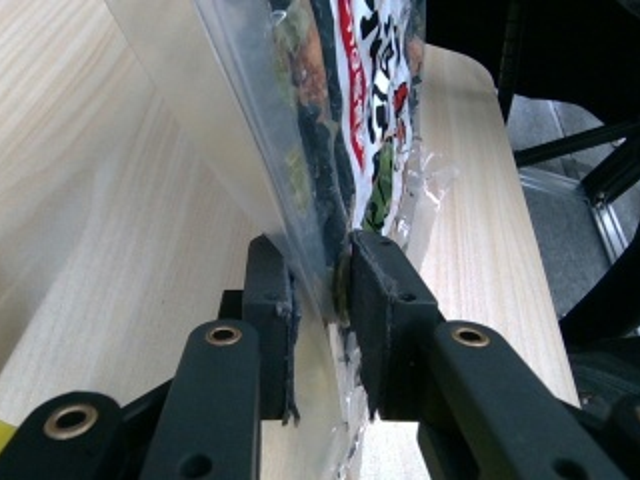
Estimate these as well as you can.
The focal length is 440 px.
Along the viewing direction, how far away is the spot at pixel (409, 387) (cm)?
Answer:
8 centimeters
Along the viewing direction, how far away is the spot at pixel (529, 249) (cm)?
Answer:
25 centimeters
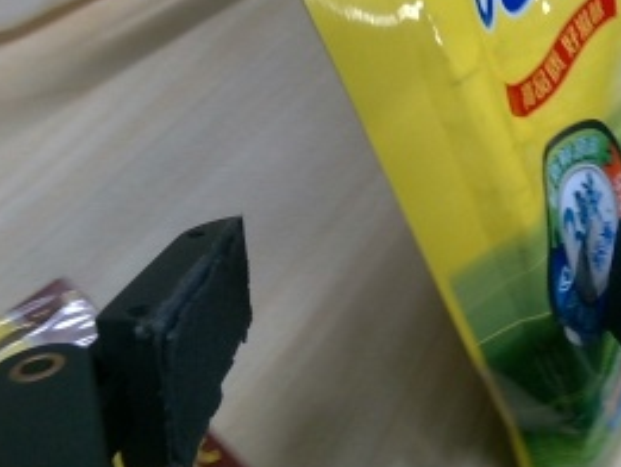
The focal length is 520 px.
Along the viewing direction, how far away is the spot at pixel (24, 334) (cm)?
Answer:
11 centimeters
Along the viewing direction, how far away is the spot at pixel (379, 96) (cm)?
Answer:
6 centimeters
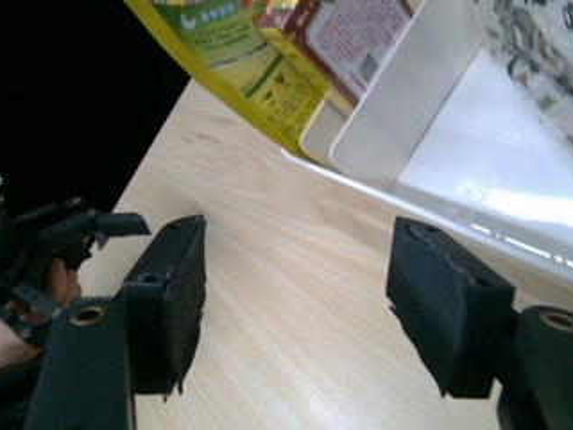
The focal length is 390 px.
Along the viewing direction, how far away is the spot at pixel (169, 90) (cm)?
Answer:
98 centimeters
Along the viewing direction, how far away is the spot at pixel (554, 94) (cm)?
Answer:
17 centimeters
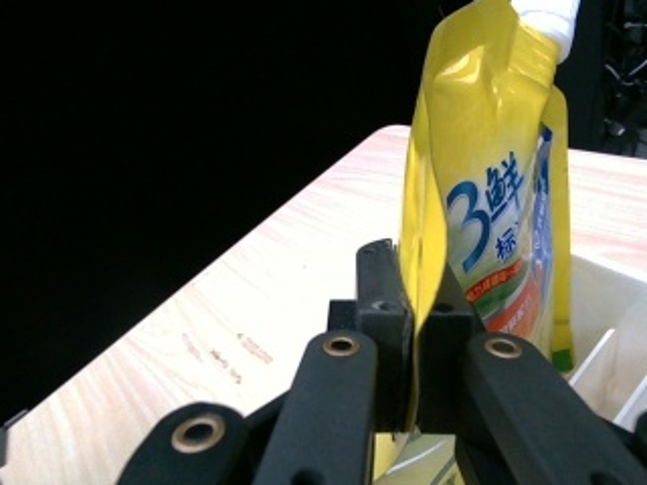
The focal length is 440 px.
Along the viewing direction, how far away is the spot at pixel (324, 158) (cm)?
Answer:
110 centimeters
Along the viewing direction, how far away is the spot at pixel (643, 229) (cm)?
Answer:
29 centimeters
